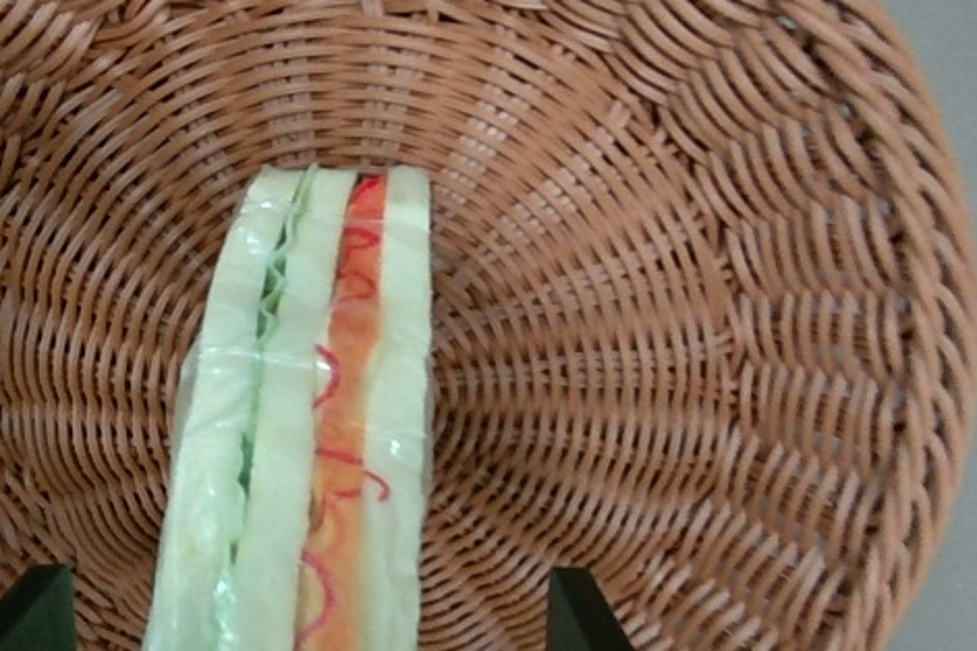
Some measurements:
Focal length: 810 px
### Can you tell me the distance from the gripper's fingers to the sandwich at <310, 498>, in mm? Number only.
21

